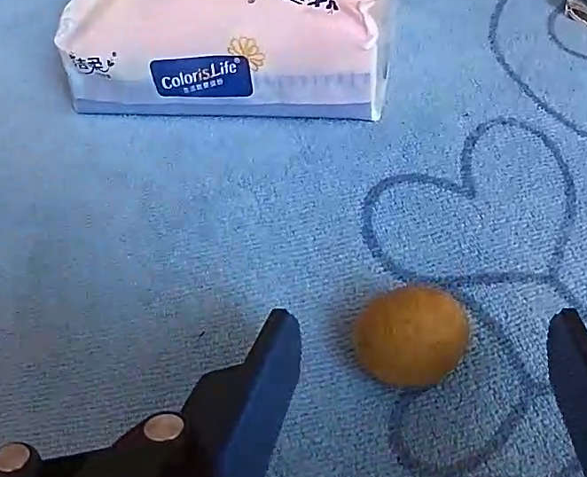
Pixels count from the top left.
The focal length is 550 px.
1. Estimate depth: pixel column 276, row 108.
19.1 centimeters.
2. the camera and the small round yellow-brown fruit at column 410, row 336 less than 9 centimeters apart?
No.
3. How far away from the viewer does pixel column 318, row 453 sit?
13.1 centimeters.
